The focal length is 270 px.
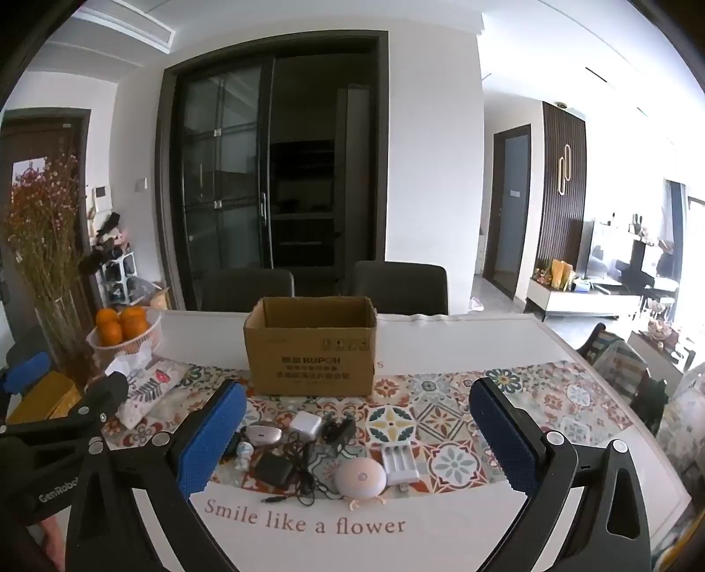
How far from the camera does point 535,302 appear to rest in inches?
93.00

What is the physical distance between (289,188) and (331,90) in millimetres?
763

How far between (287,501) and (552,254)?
310.6 cm

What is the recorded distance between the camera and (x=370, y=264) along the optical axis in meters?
1.008

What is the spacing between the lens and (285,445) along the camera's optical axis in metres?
0.386

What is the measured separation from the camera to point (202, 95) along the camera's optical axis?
122.6 centimetres

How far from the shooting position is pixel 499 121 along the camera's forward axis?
2.593 meters

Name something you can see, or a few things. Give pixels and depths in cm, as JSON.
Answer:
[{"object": "patterned table mat", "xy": [440, 396], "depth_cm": 50.5}, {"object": "open cardboard box", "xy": [310, 347], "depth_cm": 44.9}]

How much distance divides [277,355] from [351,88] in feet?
5.831

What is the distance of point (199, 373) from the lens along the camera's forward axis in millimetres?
540

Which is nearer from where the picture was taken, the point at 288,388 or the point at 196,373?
the point at 288,388

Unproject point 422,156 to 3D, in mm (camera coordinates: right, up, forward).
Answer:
(381, 845, 1374)

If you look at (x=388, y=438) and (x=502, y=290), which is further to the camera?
(x=502, y=290)

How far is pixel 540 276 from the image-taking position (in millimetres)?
2308

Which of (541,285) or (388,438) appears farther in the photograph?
(541,285)

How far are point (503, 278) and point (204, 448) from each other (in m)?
3.967

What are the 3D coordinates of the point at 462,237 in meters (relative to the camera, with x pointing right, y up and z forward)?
(0.658, 0.410, 1.568)

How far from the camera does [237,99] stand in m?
1.274
